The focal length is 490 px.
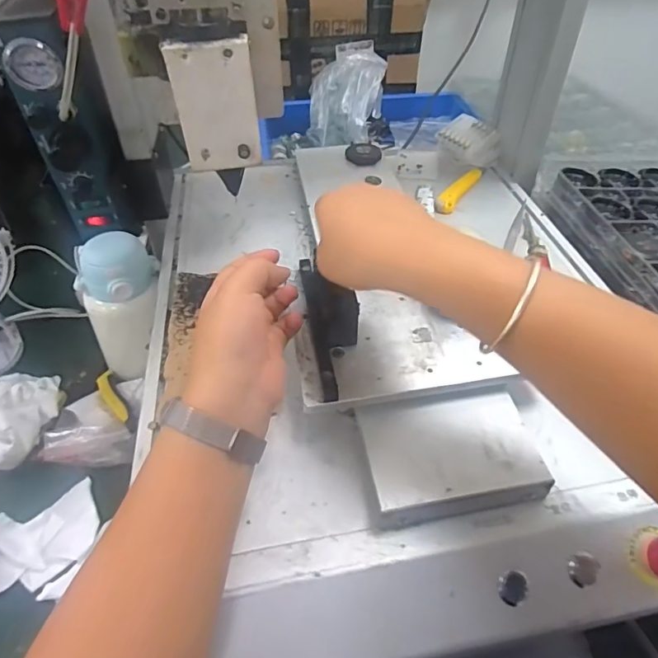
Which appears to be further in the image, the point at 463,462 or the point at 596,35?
the point at 596,35

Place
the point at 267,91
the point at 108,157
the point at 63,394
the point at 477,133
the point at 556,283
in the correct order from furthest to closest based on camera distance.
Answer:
the point at 477,133
the point at 63,394
the point at 108,157
the point at 267,91
the point at 556,283

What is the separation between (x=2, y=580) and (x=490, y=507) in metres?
0.418

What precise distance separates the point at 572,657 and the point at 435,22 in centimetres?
109.1

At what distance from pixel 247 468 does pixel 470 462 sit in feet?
0.503

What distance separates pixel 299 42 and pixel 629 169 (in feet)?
2.043

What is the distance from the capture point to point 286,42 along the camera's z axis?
0.863m

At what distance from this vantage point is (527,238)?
54.4 centimetres

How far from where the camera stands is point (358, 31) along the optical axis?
2.822 ft

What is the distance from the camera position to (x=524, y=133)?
1.968 feet

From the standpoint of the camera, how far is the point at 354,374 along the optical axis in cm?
38.1

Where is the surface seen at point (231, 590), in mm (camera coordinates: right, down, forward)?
(-59, 155, 326)

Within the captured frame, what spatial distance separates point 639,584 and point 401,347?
21.6 cm

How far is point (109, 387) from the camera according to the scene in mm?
575

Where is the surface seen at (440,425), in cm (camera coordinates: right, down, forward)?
(8.3, 6.7, 37.3)

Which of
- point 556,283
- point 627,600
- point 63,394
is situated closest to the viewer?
point 556,283

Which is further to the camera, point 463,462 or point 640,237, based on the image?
point 640,237

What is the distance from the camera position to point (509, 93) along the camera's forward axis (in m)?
0.608

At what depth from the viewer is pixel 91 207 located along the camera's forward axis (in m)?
0.523

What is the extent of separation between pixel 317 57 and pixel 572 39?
0.536 meters

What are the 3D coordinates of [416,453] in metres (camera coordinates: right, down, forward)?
(0.063, 0.083, 0.360)

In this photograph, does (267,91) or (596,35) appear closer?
(267,91)

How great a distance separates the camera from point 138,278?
0.515 m
